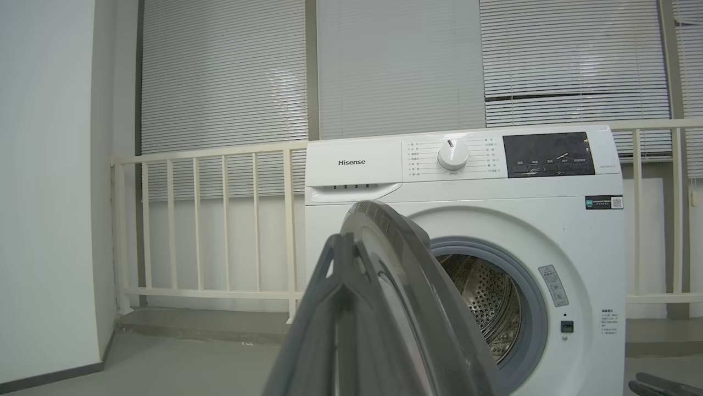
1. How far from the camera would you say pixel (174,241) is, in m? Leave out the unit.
1.244
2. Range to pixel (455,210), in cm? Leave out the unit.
47.5
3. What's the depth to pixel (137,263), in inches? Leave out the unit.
50.9
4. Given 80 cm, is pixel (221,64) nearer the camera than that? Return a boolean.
false
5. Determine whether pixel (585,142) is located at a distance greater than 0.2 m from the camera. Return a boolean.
true
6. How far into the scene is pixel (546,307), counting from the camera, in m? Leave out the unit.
0.458
